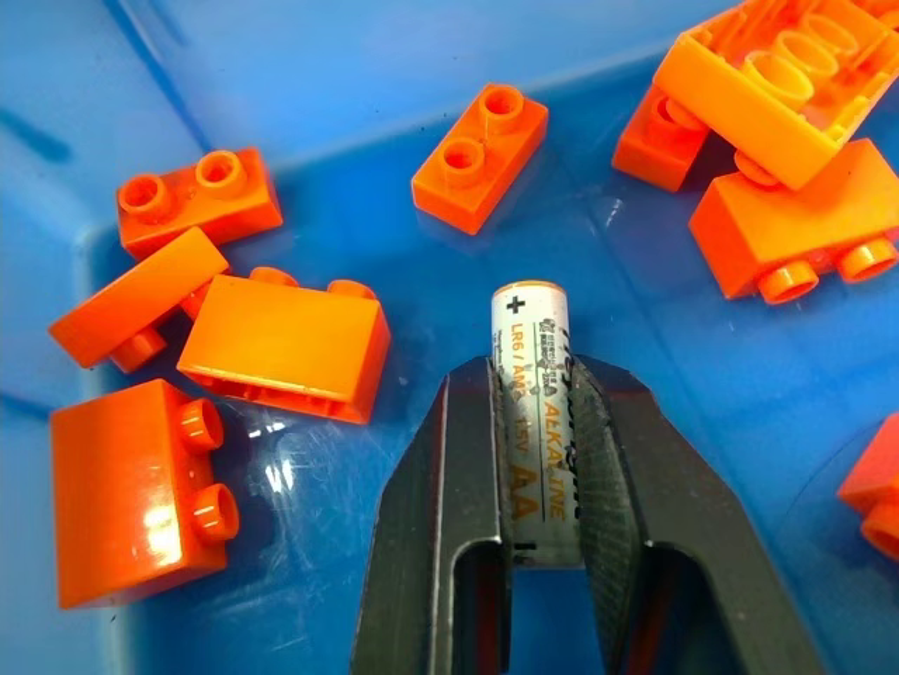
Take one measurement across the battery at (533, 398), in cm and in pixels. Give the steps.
Physical size ≈ 4.9 cm
Opposite edges: (526, 281), (545, 569)
Size in pixels = √((545 - 526)² + (569 - 281)²) = 289 px
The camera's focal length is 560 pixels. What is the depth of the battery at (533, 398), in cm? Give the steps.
Distance from the camera = focal length · physical size / size in pixels = 560 · 4.9 / 289 = 9.5 cm
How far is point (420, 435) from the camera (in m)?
0.076
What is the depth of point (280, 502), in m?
0.110
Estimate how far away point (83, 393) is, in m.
0.117
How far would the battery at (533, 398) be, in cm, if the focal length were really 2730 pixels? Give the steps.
Distance from the camera = focal length · physical size / size in pixels = 2730 · 4.9 / 289 = 46.3 cm
